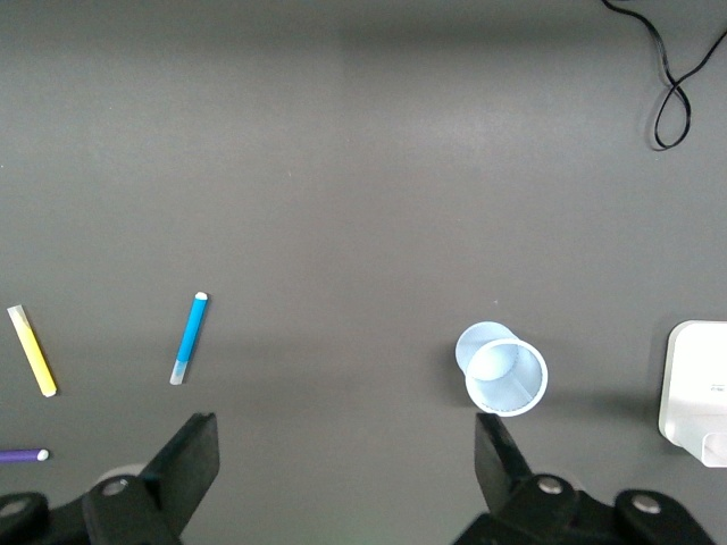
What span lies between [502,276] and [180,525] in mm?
496

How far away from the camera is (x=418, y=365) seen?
58.4cm

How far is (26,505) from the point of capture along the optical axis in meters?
0.100

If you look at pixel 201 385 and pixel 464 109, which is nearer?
pixel 464 109

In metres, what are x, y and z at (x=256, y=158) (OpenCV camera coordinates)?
(-0.138, -0.145, 0.548)

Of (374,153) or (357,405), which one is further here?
(357,405)

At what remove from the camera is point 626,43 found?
0.510 meters

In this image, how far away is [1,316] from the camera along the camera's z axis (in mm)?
598

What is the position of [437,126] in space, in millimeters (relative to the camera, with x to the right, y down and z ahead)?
(87, -180, 533)

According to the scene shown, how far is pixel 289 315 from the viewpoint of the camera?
0.580 meters

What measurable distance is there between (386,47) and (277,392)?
462 millimetres

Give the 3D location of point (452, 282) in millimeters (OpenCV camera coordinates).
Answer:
(110, 10, 564)

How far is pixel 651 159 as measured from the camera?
0.529 meters

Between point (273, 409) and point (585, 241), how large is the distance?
466 mm

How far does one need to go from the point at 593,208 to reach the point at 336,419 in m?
0.432

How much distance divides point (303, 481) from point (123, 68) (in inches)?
23.37

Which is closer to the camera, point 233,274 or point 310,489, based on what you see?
point 233,274

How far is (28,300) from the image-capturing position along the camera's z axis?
0.592 metres

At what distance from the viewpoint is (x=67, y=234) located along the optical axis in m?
0.575

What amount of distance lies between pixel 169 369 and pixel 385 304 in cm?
31.0

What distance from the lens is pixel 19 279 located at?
1.929 feet
